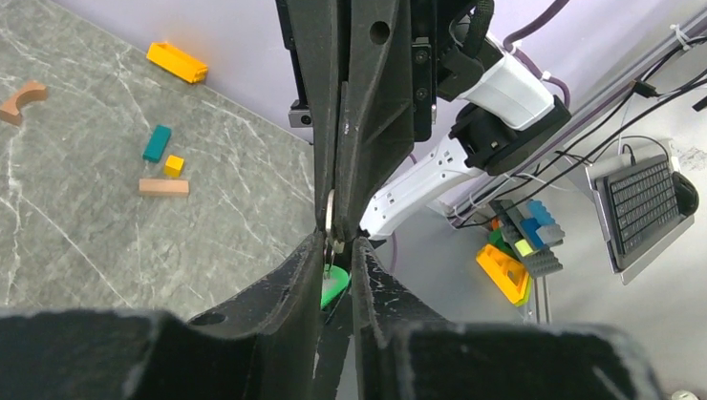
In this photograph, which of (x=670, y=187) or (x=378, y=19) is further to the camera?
(x=670, y=187)

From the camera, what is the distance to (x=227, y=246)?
2.239 ft

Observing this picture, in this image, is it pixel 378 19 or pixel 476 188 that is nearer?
pixel 378 19

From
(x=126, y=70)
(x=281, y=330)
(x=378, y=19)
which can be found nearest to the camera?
(x=281, y=330)

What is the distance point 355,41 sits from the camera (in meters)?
0.161

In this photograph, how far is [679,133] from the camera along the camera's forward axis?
2.929 feet

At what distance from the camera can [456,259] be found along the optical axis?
91.1cm

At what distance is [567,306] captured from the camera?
142.7 centimetres

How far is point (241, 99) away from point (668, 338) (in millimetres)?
1625

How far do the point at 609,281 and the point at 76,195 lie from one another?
1.415 metres

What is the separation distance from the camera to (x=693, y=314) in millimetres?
1325

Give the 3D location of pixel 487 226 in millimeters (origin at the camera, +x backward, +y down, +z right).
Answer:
(-1009, 65, 329)

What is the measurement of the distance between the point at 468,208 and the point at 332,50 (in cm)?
82.5

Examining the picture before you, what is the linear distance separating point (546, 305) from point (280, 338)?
40.83 inches

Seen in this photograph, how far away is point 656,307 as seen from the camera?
1339 millimetres

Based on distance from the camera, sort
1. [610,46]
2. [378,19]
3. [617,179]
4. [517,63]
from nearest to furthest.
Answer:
[378,19], [517,63], [617,179], [610,46]

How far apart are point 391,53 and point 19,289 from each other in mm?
585

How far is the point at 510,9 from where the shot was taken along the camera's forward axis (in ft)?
2.249

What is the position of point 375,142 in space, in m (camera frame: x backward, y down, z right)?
(-0.182, -0.025, 0.010)

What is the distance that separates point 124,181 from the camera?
0.660 meters

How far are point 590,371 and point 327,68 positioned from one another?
149mm

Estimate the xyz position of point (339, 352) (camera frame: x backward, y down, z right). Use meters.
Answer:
(-0.666, 0.246, -0.022)

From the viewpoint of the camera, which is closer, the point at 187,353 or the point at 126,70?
the point at 187,353
